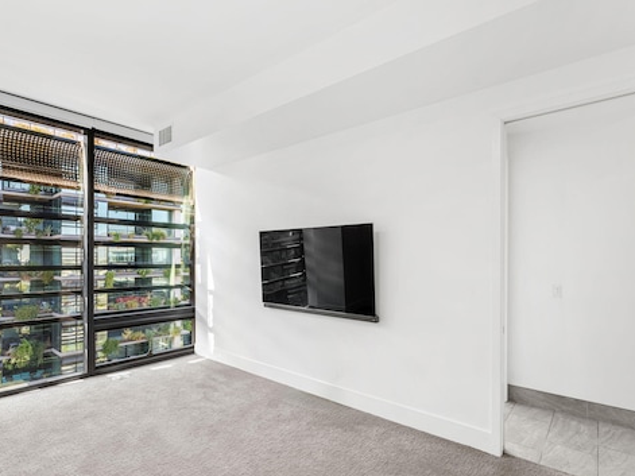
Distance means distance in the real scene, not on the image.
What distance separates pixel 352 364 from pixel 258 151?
7.95ft

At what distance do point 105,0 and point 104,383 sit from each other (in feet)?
11.5

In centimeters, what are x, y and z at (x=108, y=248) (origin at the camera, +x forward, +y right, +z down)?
(426, -251, 13)

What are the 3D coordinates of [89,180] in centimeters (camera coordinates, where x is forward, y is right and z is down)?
(404, -258, -65)

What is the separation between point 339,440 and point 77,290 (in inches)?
127

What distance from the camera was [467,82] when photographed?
266cm

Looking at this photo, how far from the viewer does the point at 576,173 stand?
11.3 feet

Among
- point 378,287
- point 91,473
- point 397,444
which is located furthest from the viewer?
point 378,287

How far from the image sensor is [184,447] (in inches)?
99.0

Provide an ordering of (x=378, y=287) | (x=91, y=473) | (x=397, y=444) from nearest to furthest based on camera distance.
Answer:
1. (x=91, y=473)
2. (x=397, y=444)
3. (x=378, y=287)

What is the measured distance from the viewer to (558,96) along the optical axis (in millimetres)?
2489

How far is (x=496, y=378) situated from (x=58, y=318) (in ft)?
13.7

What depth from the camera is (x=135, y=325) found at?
173 inches

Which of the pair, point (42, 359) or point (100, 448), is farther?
point (42, 359)

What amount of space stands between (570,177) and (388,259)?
1790 millimetres

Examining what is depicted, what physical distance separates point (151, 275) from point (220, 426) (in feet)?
8.33

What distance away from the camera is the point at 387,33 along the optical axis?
7.78 ft

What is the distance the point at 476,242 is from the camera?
2.73 metres

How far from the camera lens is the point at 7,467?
7.09ft

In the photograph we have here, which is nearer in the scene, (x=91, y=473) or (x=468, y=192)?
(x=91, y=473)

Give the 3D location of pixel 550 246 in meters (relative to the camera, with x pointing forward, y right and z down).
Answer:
(3.55, 2.09, 0.08)

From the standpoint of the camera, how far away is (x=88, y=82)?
318cm

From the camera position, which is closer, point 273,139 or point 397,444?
point 397,444
